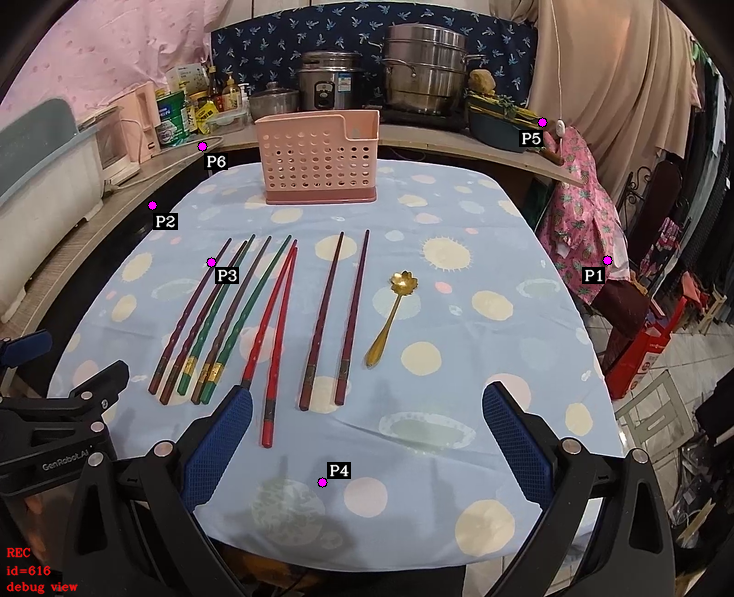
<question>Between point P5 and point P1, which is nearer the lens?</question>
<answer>point P1</answer>
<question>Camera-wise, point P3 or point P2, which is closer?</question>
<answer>point P3</answer>
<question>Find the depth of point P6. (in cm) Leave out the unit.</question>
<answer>55.9</answer>
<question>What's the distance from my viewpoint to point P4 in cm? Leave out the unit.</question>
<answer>17.1</answer>
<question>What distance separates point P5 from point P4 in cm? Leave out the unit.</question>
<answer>133.6</answer>
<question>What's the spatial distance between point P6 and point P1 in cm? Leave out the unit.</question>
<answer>126.5</answer>
